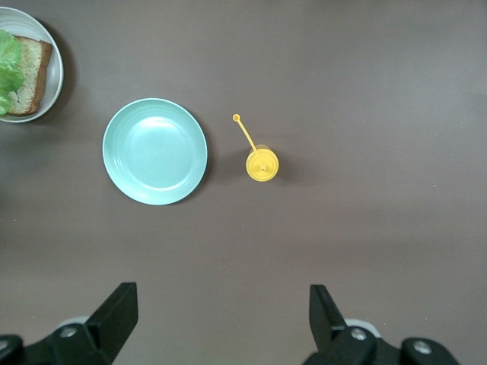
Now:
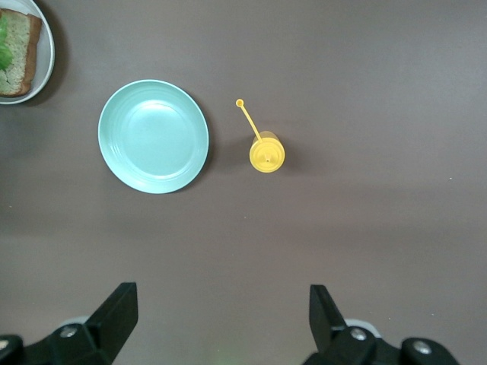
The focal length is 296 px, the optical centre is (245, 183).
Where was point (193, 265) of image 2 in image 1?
[193, 275]
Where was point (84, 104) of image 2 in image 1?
[90, 121]
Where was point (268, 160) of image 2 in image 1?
[264, 168]
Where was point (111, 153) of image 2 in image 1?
[114, 167]
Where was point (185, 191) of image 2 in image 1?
[185, 202]
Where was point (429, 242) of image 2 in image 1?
[418, 247]
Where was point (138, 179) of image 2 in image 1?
[140, 192]
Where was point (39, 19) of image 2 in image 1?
[50, 44]
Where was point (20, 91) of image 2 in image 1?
[29, 110]
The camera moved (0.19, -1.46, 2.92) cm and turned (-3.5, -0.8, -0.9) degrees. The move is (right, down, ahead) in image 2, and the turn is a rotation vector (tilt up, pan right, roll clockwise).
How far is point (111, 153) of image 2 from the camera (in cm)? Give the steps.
Same point in image 1: (114, 167)
Lens distortion: small
Corrected for the turn = (114, 167) rotated by (3.5, 0.8, 0.9) degrees = (119, 147)
Shift in x = 119 - 111 = 8 px, too small to triangulate
Depth ≈ 53.6 cm
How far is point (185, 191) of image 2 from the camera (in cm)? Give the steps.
Same point in image 1: (185, 202)
Lens distortion: small
Corrected for the turn = (185, 202) rotated by (3.5, 0.8, 0.9) degrees = (189, 183)
Shift in y = 183 - 191 = -8 px, too small to triangulate
Depth ≈ 56.3 cm
